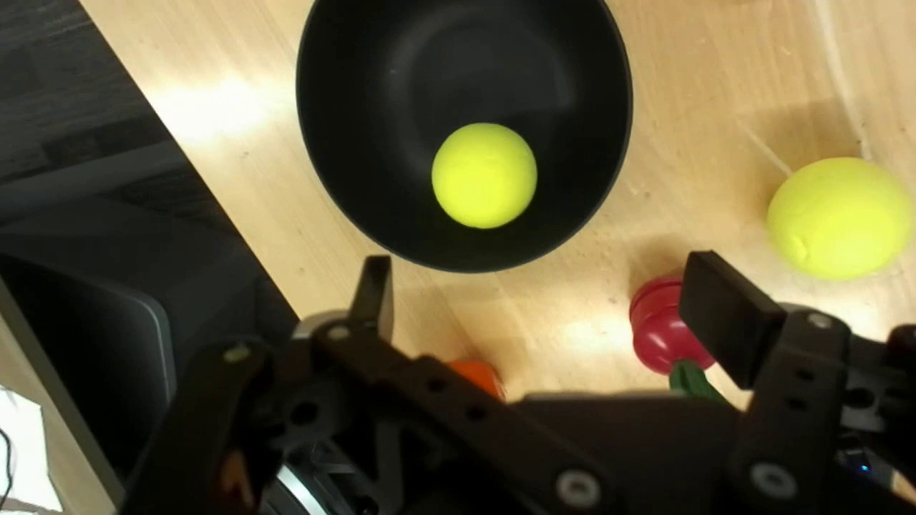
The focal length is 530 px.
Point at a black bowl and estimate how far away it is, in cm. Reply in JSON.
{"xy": [421, 66], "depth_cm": 32.3}
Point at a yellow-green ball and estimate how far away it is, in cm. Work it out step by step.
Location: (484, 167)
Endpoints: (484, 123), (484, 228)
Size in the image = 228 - 123 = 105 px
Real size ≈ 5.5 cm
Depth = focal length * real size / size in the image = 530 * 5.5 / 105 = 27.8 cm
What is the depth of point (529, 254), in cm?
28.6
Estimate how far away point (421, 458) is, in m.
0.09
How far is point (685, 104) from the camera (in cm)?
29.3
